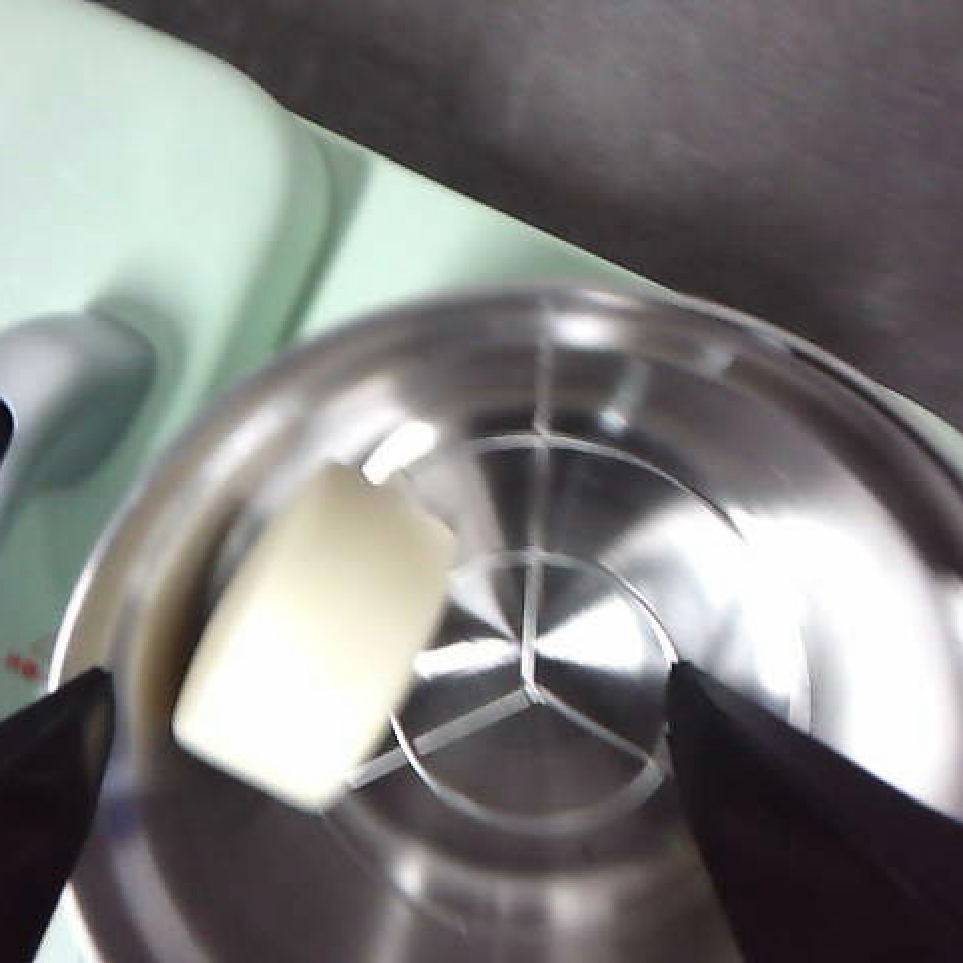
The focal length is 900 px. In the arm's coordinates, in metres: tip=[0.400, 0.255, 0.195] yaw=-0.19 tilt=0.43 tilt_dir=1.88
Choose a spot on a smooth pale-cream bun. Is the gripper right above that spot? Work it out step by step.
Smooth pale-cream bun: pixel (313, 636)
Going straight down, the gripper lands at: (435, 651)
Gap right in the picture ≈ -0.020 m
Gap up in the picture ≈ 0.002 m
Picture right, in the arm's axes = (cos(yaw), sin(yaw)) = (cos(-0.19), sin(-0.19)) = (0.982, -0.189)
Picture up, in the arm's axes = (-sin(yaw), cos(yaw)) = (0.189, 0.982)
Move = gap right * picture right + gap up * picture up = -0.020 * (0.982, -0.189) + 0.002 * (0.189, 0.982) = (-0.019, 0.006) m
Target = tip + move = (0.400, 0.255) + (-0.019, 0.006) = (0.381, 0.261) m
Distance to move = sqrt((-0.019)^2 + 0.006^2) = 0.01992 m
Lined up (within 0.02 m)? 0.01992 < 0.02, so yes
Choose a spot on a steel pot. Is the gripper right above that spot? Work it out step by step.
Steel pot: pixel (614, 602)
Going straight down, the gripper lands at: (435, 651)
Gap right in the picture ≈ 0.031 m
Gap up in the picture ≈ 0.005 m
Picture right, in the arm's axes = (cos(yaw), sin(yaw)) = (cos(-0.19), sin(-0.19)) = (0.982, -0.189)
Picture up, in the arm's axes = (-sin(yaw), cos(yaw)) = (0.189, 0.982)
Move = gap right * picture right + gap up * picture up = 0.031 * (0.982, -0.189) + 0.005 * (0.189, 0.982) = (0.031, -0.001) m
Target = tip + move = (0.400, 0.255) + (0.031, -0.001) = (0.431, 0.254) m
Distance to move = sqrt(0.031^2 + (-0.001)^2) = 0.031 m
Lined up (within 0.02 m)? 0.031 >= 0.02, so no
